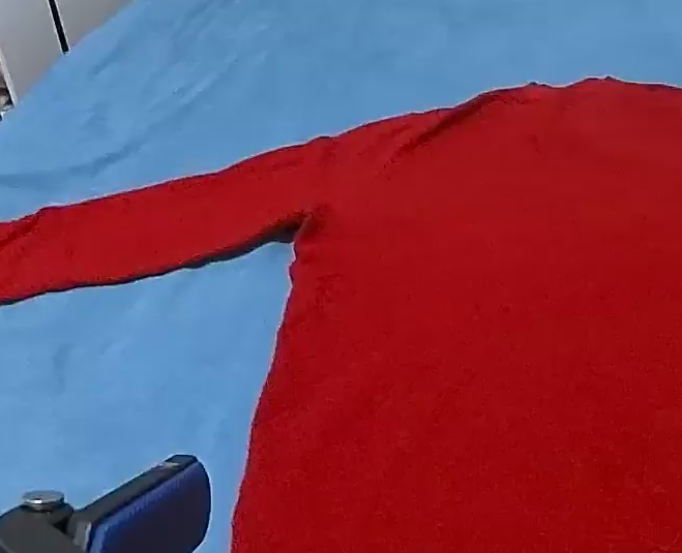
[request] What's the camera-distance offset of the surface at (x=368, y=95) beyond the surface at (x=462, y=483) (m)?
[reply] 0.385 m.
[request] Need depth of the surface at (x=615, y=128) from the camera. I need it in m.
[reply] 0.620 m.
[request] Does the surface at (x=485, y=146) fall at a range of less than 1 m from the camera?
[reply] Yes.
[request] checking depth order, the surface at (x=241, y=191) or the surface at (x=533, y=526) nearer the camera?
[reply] The surface at (x=533, y=526).
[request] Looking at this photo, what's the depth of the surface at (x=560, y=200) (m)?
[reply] 0.547 m.
